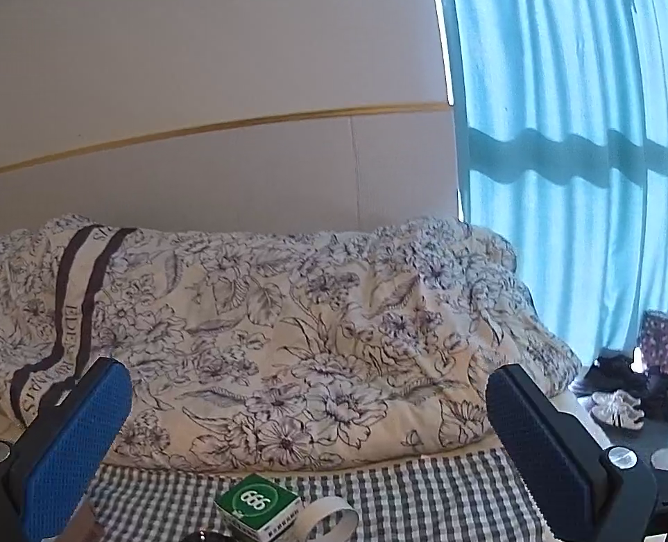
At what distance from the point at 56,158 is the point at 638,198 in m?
2.258

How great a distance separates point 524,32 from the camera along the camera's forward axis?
122.8 cm

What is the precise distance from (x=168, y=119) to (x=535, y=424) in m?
1.459

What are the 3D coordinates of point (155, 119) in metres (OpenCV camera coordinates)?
(-0.605, -0.511, 1.302)

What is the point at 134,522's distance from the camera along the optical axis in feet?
1.681

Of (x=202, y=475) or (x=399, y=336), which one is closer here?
(x=202, y=475)

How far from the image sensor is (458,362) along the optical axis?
649mm

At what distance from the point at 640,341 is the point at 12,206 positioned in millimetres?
2782

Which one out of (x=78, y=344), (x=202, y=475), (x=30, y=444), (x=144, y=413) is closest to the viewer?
(x=30, y=444)

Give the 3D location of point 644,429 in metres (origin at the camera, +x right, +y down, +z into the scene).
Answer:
(1.197, 0.630, 1.243)

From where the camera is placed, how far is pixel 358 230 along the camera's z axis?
54.12 inches

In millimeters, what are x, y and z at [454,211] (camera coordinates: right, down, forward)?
(395, -189, 1352)

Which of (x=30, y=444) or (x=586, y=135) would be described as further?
(x=586, y=135)

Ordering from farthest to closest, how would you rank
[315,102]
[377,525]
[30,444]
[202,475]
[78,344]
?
[315,102] → [78,344] → [202,475] → [377,525] → [30,444]

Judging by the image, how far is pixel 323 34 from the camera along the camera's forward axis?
120.5 cm

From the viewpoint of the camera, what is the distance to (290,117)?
4.211 ft

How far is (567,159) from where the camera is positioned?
4.394ft

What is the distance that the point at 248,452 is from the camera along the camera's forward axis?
0.620 meters

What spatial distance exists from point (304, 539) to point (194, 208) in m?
1.147

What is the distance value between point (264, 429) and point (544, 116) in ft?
4.400

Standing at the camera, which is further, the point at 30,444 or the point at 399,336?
the point at 399,336

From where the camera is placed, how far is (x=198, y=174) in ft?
4.384

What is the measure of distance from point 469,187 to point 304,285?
31.48 inches
